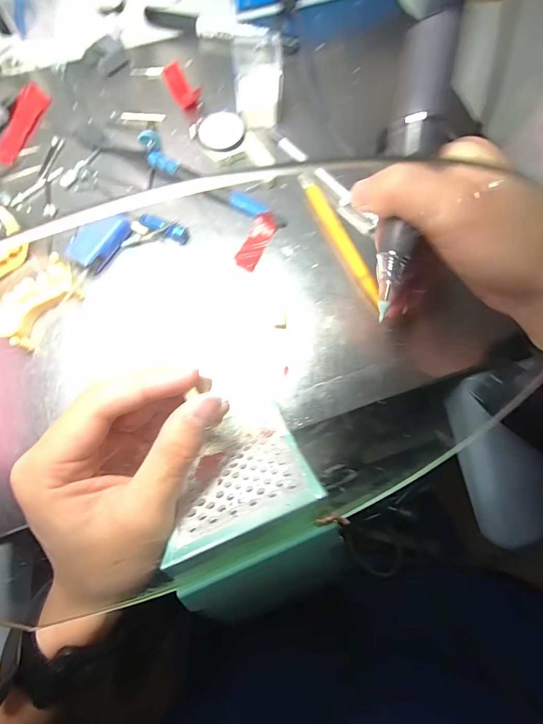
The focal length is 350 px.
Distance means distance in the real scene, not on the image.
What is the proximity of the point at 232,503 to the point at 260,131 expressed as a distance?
0.927ft

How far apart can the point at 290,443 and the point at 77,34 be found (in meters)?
0.432

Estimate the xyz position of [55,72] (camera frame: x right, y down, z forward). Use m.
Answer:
(-0.188, -0.253, 0.304)

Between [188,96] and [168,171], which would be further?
[188,96]

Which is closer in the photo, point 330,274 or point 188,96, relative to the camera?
point 330,274

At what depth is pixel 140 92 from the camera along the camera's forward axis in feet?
0.988

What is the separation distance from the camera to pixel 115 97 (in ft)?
0.979

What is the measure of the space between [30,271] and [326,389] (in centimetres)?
23.8

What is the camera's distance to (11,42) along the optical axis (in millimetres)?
315

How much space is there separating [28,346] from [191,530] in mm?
172

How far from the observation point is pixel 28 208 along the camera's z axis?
0.896 feet

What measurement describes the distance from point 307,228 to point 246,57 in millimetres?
142

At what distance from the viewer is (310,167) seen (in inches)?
10.78

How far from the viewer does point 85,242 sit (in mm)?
247

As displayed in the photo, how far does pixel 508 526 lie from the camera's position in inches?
10.25

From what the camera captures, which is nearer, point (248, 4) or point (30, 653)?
point (30, 653)

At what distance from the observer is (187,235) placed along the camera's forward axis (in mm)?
261

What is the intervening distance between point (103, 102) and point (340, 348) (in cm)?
29.1

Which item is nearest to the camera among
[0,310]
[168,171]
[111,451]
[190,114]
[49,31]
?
[111,451]

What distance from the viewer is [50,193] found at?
27.2 centimetres

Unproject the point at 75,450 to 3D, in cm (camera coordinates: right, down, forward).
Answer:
(-8.2, 3.7, 14.6)

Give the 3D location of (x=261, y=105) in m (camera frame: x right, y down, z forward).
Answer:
(-0.008, -0.204, 0.277)

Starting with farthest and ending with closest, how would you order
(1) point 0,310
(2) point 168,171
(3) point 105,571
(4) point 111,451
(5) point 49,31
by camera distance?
1. (5) point 49,31
2. (2) point 168,171
3. (1) point 0,310
4. (4) point 111,451
5. (3) point 105,571
